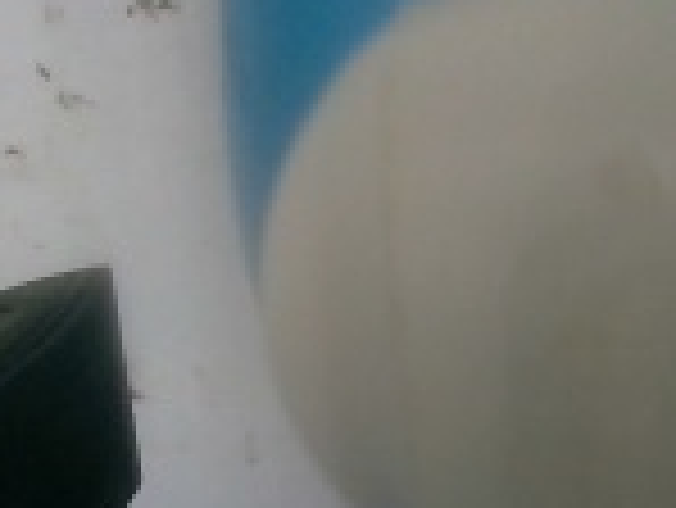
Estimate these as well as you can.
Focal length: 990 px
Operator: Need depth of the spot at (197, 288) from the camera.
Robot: 11.8 inches
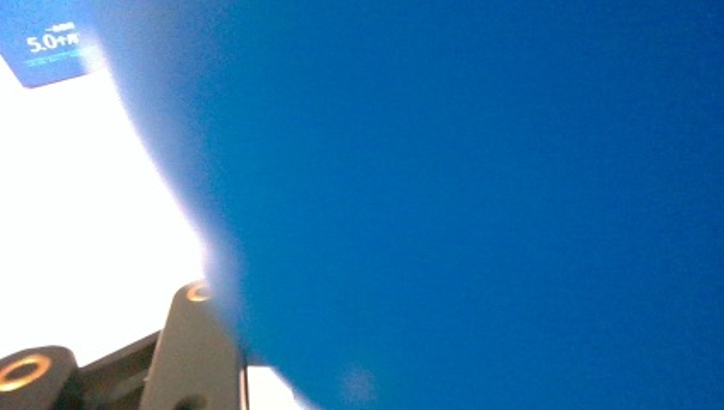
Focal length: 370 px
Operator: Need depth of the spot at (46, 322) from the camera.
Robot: 6.2 inches
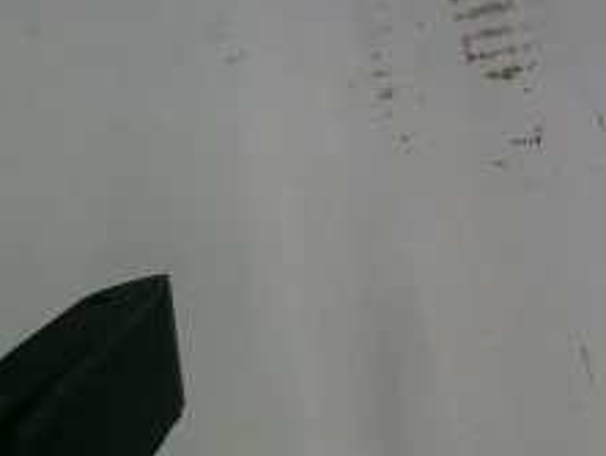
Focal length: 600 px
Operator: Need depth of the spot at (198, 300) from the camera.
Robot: 9.4 inches
